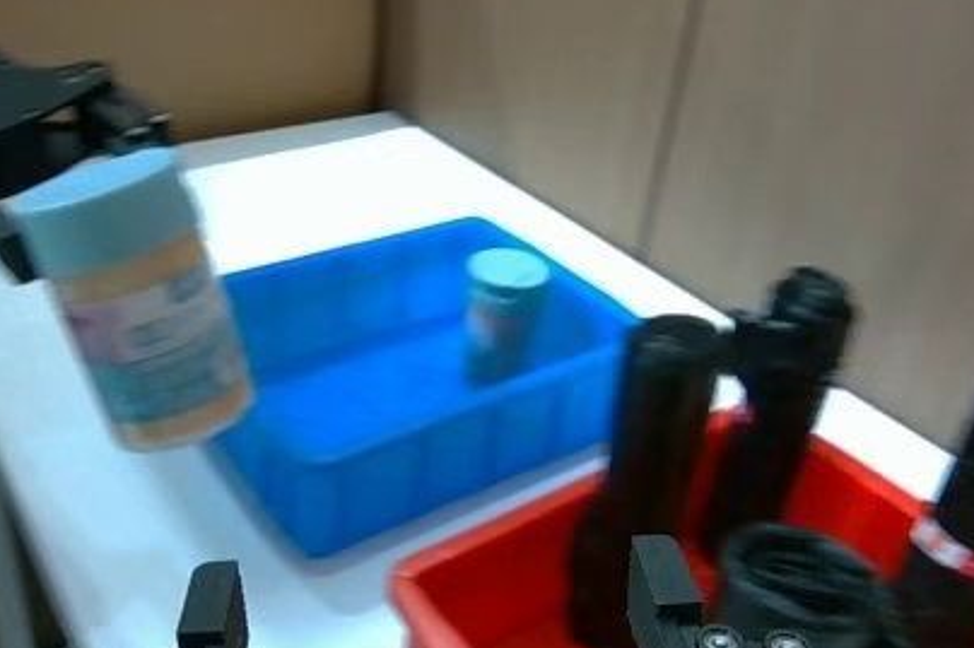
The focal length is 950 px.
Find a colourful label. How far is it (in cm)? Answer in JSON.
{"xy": [160, 350], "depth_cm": 27.0}
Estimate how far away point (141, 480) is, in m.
0.51
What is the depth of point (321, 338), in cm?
61.9
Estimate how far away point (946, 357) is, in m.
0.58
